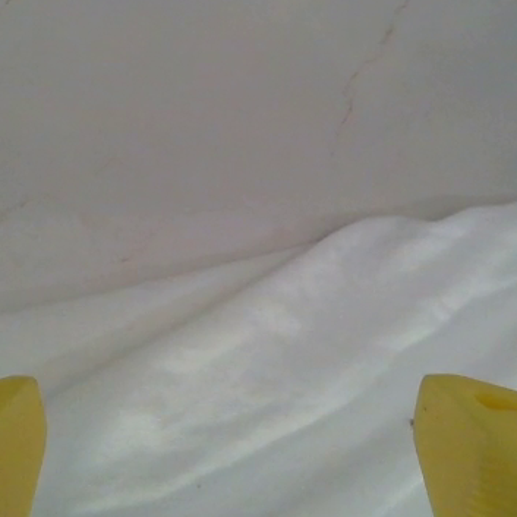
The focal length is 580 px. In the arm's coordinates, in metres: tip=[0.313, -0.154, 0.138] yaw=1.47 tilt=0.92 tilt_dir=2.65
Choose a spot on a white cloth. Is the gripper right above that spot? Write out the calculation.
White cloth: pixel (230, 403)
Going straight down, the gripper lands at: (74, 412)
Offset right in the image ~ 0.058 m
Offset up in the image ~ 0.003 m
Image right, in the arm's axes = (cos(yaw), sin(yaw)) = (cos(1.47), sin(1.47)) = (0.101, 0.995)
Image up, in the arm's axes = (-sin(yaw), cos(yaw)) = (-0.995, 0.101)
Move = offset right * image right + offset up * image up = 0.058 * (0.101, 0.995) + 0.003 * (-0.995, 0.101) = (0.003, 0.058) m
New position = tip + move = (0.313, -0.154) + (0.003, 0.058) = (0.316, -0.096) m
Distance to move = sqrt(0.003**2 + 0.058**2) = 0.058 m
Lined up (within 0.02 m)? 0.058 >= 0.02, so no
